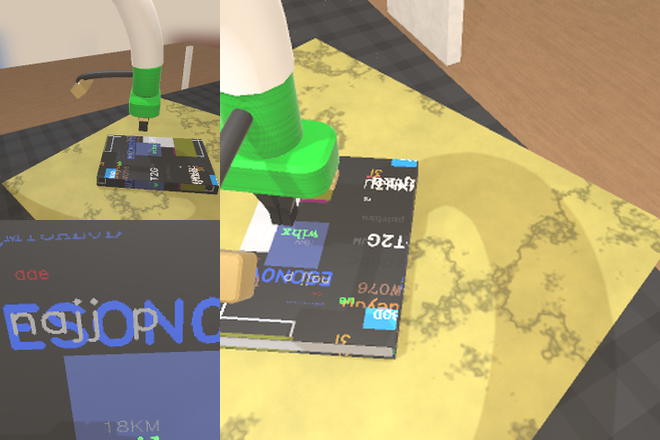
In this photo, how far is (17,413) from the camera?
184mm

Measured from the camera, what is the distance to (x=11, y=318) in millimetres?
164

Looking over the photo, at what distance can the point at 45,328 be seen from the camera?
0.543 feet

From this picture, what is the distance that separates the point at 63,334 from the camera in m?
0.17

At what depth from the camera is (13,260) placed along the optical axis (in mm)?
154

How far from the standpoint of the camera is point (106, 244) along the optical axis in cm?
15.0

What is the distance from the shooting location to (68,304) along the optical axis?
0.16m
